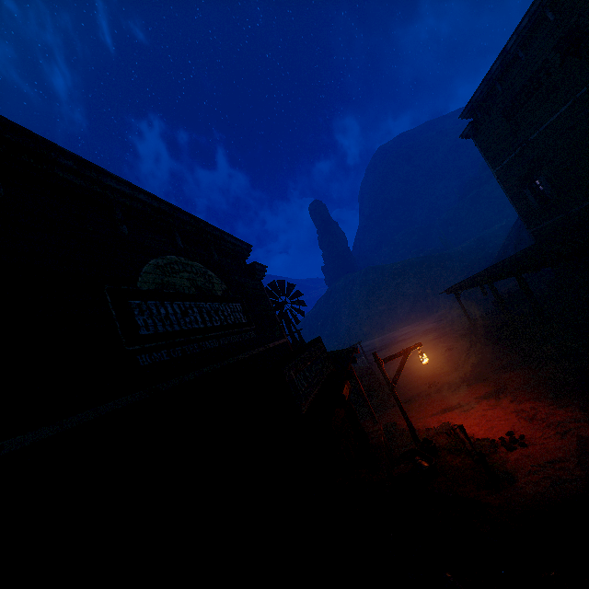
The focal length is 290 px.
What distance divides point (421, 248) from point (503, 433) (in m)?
76.2

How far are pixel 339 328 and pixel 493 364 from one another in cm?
5180

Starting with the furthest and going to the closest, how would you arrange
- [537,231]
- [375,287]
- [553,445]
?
[375,287] → [537,231] → [553,445]

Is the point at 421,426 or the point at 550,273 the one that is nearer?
the point at 421,426

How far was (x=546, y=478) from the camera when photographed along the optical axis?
634cm

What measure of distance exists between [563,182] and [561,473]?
13.6m

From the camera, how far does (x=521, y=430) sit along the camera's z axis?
825 centimetres

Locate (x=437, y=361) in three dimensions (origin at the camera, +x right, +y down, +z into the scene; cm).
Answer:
(907, 423, 1866)

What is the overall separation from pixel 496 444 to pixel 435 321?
2979 cm

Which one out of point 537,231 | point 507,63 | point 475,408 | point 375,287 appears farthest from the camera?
point 375,287

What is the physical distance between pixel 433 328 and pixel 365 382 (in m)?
18.0

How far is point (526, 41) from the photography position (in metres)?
12.6

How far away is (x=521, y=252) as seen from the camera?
16.8 m

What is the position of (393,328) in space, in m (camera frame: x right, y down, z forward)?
(16.21, 5.50, 48.25)

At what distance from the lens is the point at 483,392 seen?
455 inches

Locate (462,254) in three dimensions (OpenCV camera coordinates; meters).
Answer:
(31.15, -7.43, 54.62)

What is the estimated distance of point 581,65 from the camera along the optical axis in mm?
11180

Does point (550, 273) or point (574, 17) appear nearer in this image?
point (574, 17)

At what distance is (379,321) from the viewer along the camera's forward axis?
52.6m

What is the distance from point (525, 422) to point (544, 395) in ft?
5.70

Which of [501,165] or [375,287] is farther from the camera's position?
[375,287]

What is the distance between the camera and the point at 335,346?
60.9 meters

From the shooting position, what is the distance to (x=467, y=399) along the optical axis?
11539mm
